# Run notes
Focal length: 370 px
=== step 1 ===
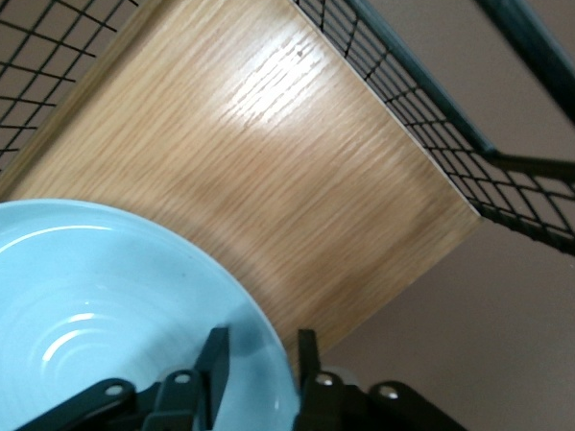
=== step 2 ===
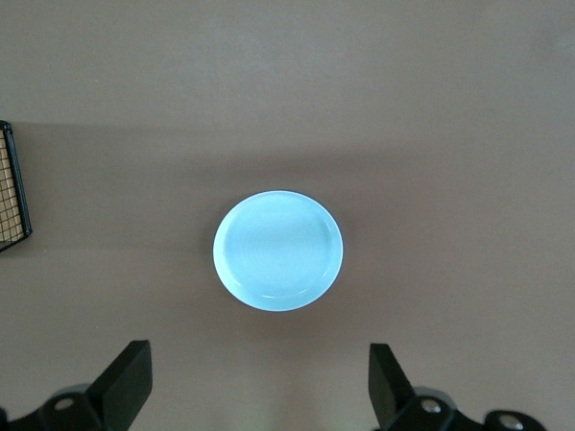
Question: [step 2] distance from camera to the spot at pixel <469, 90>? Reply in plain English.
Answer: The estimated depth of the spot at pixel <469, 90> from the camera is 50 centimetres.

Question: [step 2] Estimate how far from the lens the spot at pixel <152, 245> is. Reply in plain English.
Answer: The distance between the lens and the spot at pixel <152, 245> is 53 centimetres.

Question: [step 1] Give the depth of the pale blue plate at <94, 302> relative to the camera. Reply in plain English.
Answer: The distance between the lens and the pale blue plate at <94, 302> is 16 centimetres.

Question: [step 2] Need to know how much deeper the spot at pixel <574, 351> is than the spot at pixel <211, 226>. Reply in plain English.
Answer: The distance from the camera to the spot at pixel <574, 351> exceeds that to the spot at pixel <211, 226> by 9 centimetres.

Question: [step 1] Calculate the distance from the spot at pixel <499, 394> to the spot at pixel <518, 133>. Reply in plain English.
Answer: The segment joining the spot at pixel <499, 394> and the spot at pixel <518, 133> has a length of 23 centimetres.

